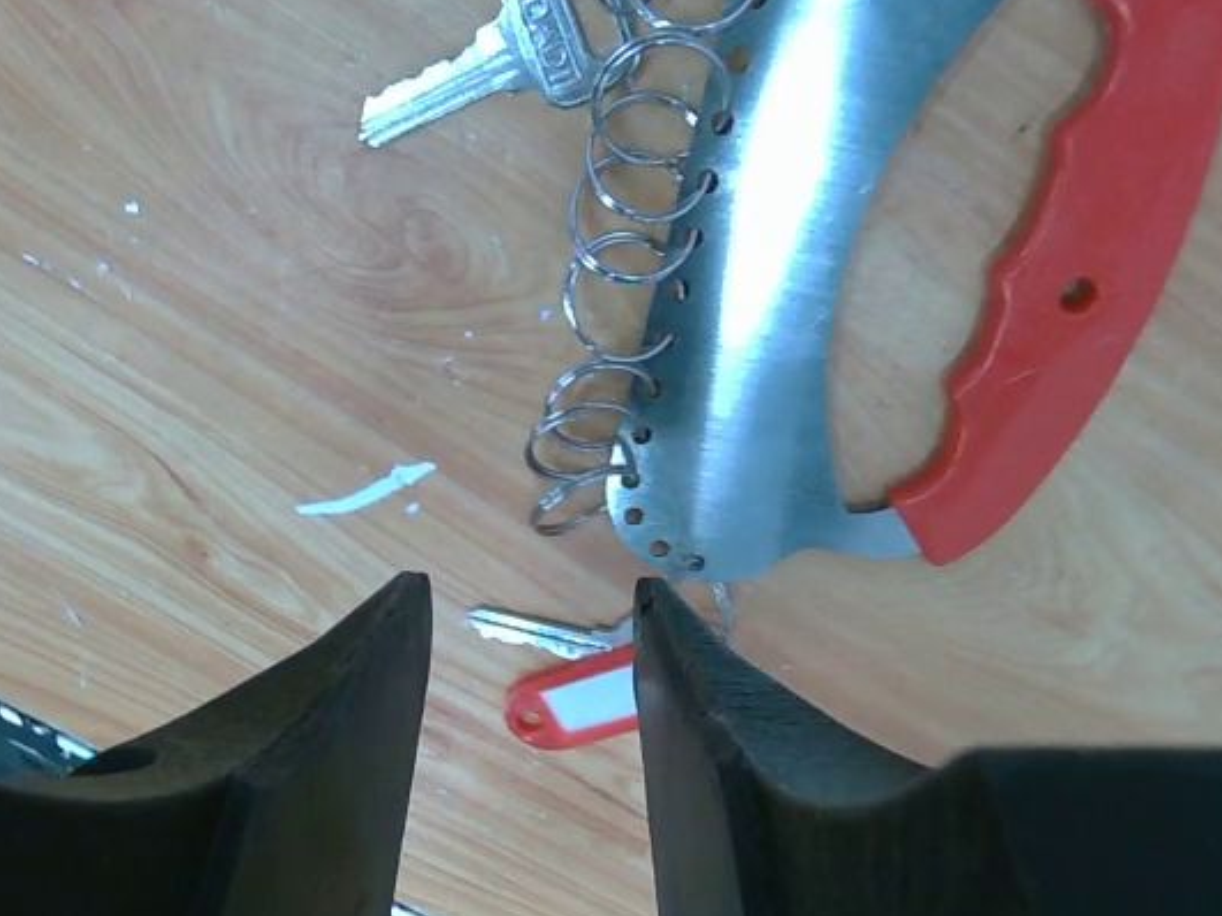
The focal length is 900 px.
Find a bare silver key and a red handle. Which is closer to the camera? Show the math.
Bare silver key: at (562, 638), depth ~ 20.7 cm
Red handle: at (1078, 281), depth ~ 16.3 cm
Comparison: 16.3 < 20.7
Closer: red handle
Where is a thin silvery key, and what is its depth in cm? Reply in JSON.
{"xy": [532, 49], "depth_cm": 15.7}
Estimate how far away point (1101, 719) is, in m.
0.205
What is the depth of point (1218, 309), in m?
0.165
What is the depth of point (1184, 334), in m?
0.168
